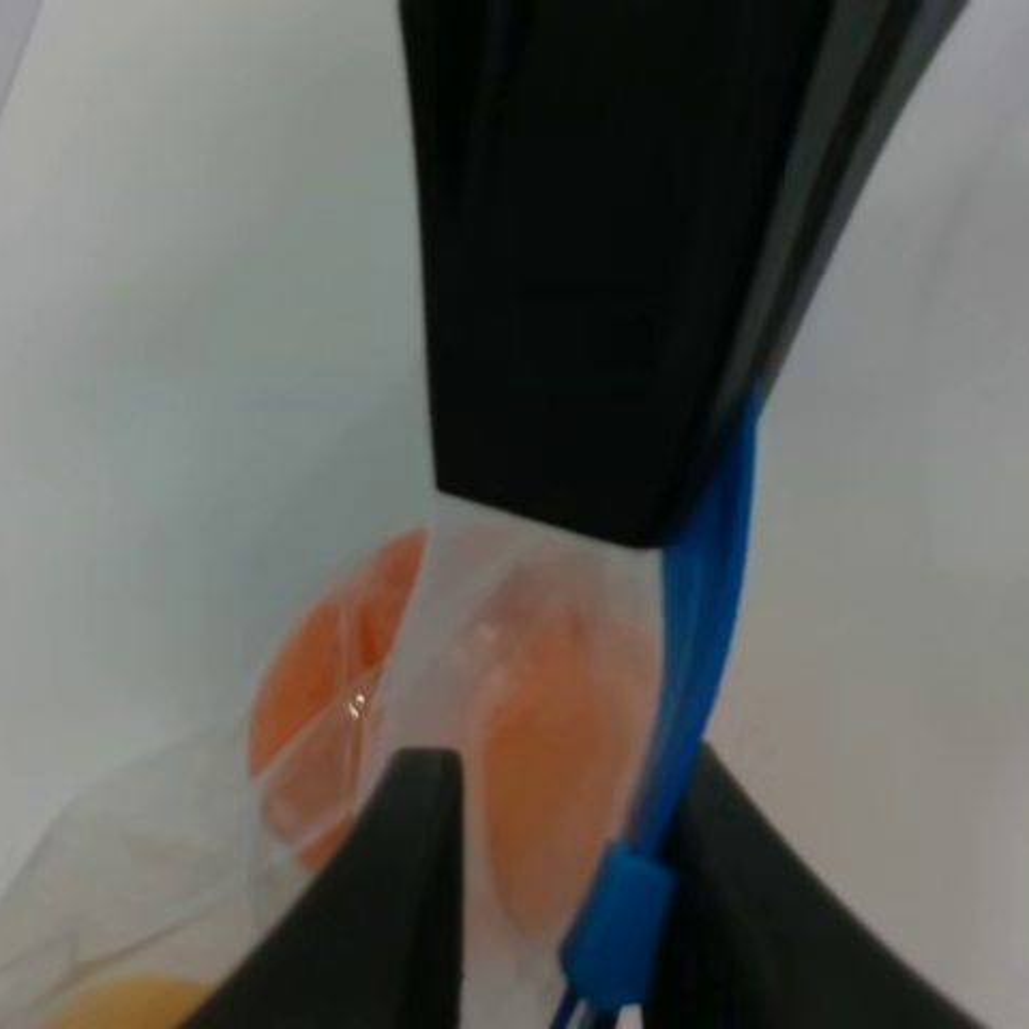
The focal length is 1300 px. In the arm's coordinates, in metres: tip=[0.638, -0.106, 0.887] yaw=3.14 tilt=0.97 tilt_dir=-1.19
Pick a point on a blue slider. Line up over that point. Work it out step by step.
Blue slider: pixel (616, 916)
Spot straight below the gripper: (847, 967)
Error right in the image ≈ 0.011 m, ignoring height (the point only appears left of the landing spot because of the viewpoint)
Error up in the image ≈ -0.009 m, ignoring height (the point only appears above the landing spot because of the viewpoint)
Image right, in the arm's axes = (cos(yaw), sin(yaw)) = (cos(3.14), sin(3.14)) = (-1.000, 0.002)
Image up, in the arm's axes = (-sin(yaw), cos(yaw)) = (-0.002, -1.000)
Move = error right * image right + error up * image up = 0.011 * (-1.000, 0.002) + (-0.009) * (-0.002, -1.000) = (-0.011, 0.009) m
Target = tip + move = (0.638, -0.106) + (-0.011, 0.009) = (0.627, -0.097) m
Length of the move = sqrt((-0.011)^2 + 0.009^2) = 0.014 m
Lined up already (within 0.02 m)? 0.014 < 0.02, so yes
